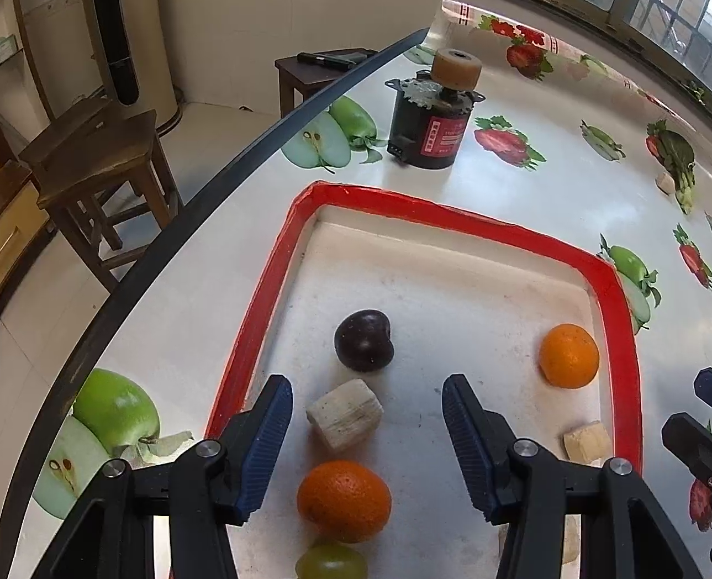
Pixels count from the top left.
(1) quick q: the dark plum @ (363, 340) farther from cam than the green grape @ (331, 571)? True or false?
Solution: true
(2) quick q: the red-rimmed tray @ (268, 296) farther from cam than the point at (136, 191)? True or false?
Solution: false
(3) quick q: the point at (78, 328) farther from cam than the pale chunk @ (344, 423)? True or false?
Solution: true
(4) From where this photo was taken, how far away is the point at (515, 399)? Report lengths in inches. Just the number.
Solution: 6.2
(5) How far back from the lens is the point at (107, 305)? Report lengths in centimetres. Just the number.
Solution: 15.9
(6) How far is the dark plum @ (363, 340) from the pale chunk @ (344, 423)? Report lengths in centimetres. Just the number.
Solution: 3.7
